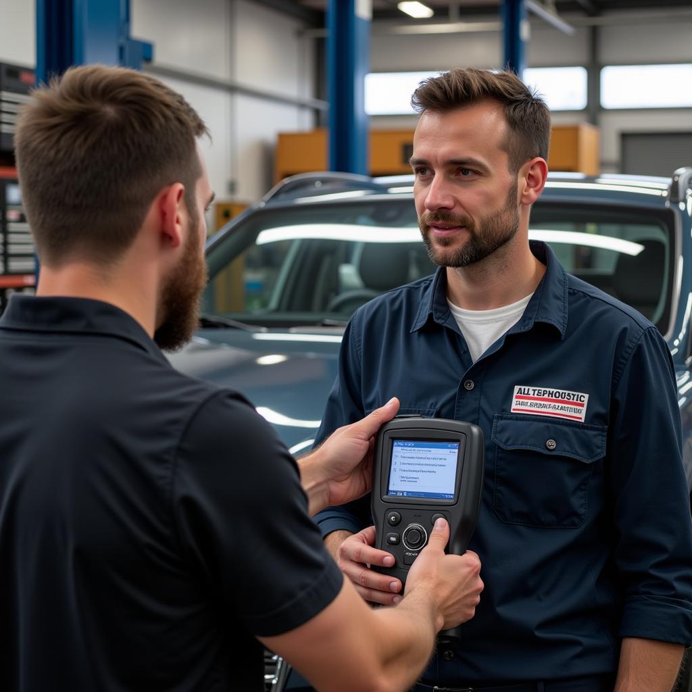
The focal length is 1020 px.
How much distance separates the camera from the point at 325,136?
1596 cm

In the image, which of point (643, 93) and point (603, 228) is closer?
point (603, 228)

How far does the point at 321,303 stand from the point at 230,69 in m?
13.5

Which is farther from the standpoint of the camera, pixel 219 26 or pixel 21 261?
pixel 219 26

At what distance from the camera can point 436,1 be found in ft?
59.1

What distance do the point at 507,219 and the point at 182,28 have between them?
1425 centimetres

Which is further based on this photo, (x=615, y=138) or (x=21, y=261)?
(x=615, y=138)

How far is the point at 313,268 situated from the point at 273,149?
1454 cm

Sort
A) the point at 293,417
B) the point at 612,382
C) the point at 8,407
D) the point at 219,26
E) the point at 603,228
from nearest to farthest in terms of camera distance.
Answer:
the point at 8,407 < the point at 612,382 < the point at 293,417 < the point at 603,228 < the point at 219,26

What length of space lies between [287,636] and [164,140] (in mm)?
607

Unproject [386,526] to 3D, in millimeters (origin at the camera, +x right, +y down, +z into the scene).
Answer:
(70, 314, 1776)

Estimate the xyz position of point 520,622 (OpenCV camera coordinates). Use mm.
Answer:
(301, 477, 1758)

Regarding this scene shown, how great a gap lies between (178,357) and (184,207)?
1.83 m

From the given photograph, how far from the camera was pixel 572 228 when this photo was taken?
343 cm

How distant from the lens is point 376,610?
1.30 metres

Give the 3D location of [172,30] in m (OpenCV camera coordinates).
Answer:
(-2.55, -4.65, 15.01)

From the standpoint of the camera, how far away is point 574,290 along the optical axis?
1.93m

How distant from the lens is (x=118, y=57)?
198 inches

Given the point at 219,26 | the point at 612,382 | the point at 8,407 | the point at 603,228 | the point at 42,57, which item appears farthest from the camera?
the point at 219,26

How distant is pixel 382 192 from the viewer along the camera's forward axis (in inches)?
153

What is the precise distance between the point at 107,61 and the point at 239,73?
12428 mm

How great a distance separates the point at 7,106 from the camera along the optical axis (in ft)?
25.2

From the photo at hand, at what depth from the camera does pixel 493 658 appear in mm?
1785
